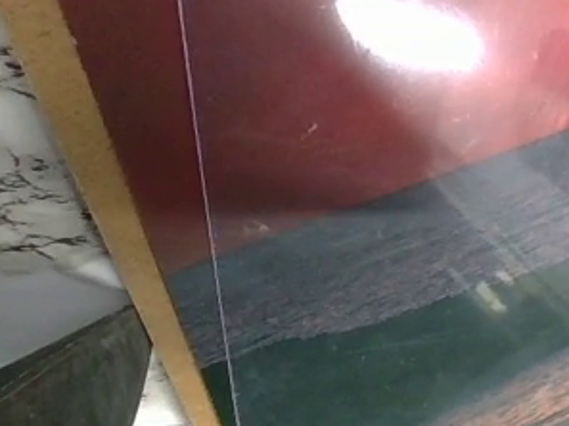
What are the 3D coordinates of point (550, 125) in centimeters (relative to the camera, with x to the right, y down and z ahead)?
(5.8, -1.9, 15.8)

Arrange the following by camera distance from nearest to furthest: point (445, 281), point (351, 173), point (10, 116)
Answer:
1. point (10, 116)
2. point (351, 173)
3. point (445, 281)

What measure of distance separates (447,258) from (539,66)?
0.049m

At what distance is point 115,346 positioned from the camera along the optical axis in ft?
0.454

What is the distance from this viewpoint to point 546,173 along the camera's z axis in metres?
0.166

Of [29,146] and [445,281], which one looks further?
[445,281]

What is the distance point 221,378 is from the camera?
16.7cm

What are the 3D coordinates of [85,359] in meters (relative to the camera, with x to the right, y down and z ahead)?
(-0.031, 0.024, 0.125)

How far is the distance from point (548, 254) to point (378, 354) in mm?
50

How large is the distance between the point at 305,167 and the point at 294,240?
0.017 metres

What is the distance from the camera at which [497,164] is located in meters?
0.159

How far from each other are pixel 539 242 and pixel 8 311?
4.65 inches

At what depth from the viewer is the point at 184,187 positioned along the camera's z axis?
13.7 centimetres

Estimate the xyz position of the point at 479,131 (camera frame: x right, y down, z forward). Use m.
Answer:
(0.040, -0.017, 0.152)

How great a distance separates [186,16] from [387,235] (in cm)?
6.5

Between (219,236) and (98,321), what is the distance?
0.026m

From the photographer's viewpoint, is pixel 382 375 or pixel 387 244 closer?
pixel 387 244

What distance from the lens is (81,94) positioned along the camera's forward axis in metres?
0.121

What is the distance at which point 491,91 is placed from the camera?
14.7 centimetres

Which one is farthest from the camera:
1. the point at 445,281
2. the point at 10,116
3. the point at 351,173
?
the point at 445,281

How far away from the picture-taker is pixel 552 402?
0.225m

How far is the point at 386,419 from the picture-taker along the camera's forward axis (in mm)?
198
